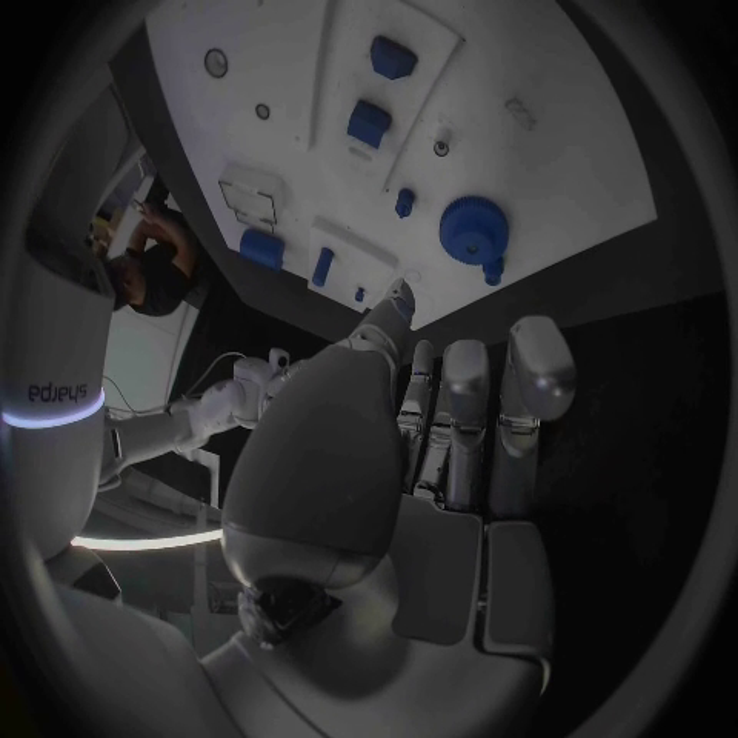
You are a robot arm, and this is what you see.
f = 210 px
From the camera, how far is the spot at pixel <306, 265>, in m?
0.304 m

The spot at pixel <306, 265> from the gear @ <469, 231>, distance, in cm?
24.5 cm

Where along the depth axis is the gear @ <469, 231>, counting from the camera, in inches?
5.7 in

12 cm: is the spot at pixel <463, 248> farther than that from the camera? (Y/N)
Y

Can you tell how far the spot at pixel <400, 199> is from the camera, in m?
0.152 m

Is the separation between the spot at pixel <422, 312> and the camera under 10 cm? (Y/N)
N

